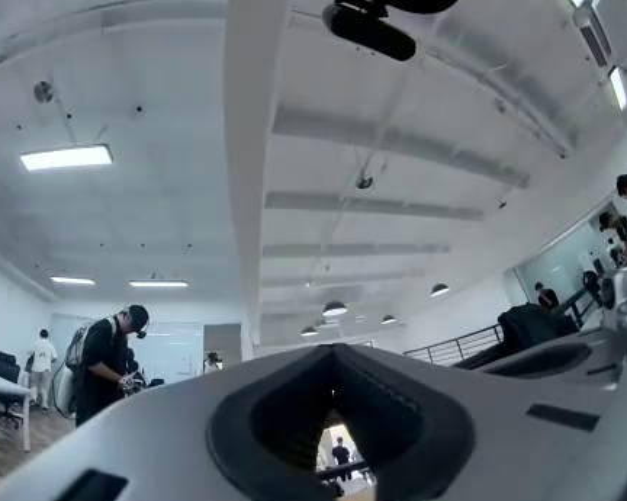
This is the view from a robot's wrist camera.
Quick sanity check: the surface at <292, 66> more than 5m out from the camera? no
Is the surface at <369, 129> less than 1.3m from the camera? no
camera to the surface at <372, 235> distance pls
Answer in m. 5.22
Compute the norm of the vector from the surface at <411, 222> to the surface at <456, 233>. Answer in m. 2.04
